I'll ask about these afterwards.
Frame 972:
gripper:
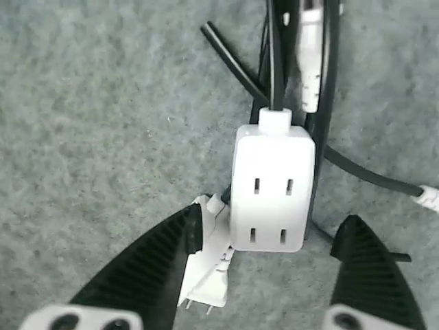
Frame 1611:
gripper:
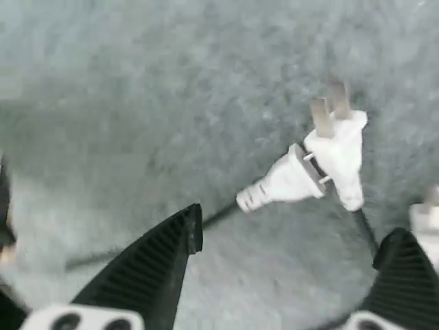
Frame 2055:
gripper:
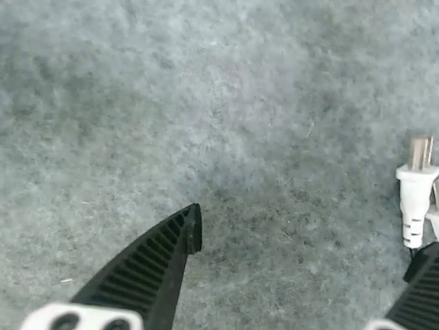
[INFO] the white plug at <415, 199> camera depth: 145 mm
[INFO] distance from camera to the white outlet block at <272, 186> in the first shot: 117 mm
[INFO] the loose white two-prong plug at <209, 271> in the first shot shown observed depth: 152 mm
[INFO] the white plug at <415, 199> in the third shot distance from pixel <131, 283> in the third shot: 129 mm
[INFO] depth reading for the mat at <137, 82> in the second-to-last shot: 145 mm
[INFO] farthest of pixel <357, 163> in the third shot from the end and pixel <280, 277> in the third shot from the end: Pixel <280, 277> in the third shot from the end
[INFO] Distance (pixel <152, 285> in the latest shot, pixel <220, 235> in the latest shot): 54 mm
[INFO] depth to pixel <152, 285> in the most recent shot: 89 mm
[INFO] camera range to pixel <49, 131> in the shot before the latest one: 161 mm
